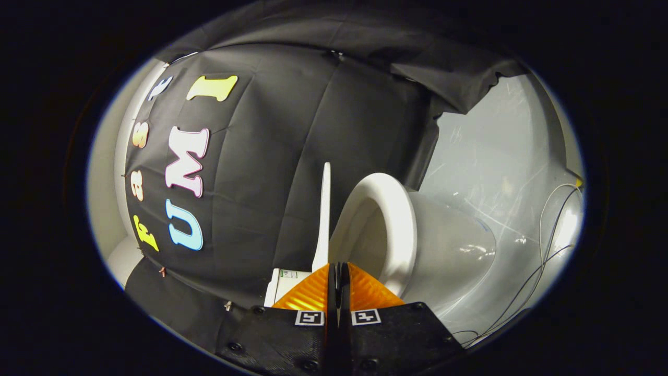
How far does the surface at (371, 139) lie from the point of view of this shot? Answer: Its depth is about 67.4 cm.
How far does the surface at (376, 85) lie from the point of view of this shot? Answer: Its depth is about 60.6 cm.
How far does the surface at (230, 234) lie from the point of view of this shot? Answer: Its depth is about 69.8 cm.
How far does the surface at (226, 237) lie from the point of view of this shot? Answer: Its depth is about 69.9 cm.
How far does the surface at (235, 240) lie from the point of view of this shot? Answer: Its depth is about 70.9 cm.
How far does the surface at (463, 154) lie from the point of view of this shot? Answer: Its depth is about 53.2 cm.
